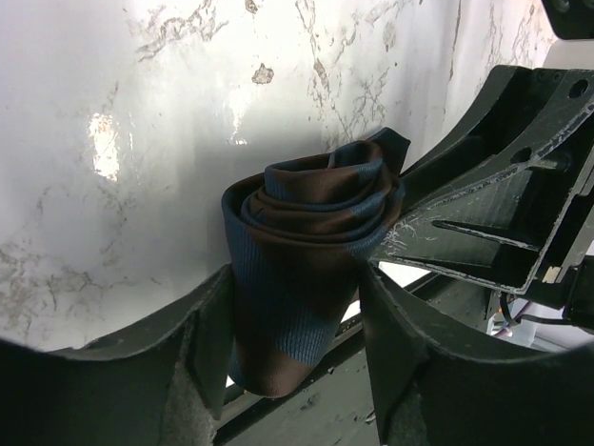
Operator: How far back from the lens is point 484,276?
Options: 4.1 centimetres | 37.9 centimetres | 8.6 centimetres | 18.0 centimetres
Robot: 18.0 centimetres
Operator: Determine the additional camera distance of point 278,167 over point 53,132.
Options: 4.5 centimetres | 2.9 centimetres | 10.5 centimetres | 6.8 centimetres
Robot: 4.5 centimetres
Operator: Point 556,196 is it farther from camera than point 174,99?
Options: Yes | No
Robot: Yes
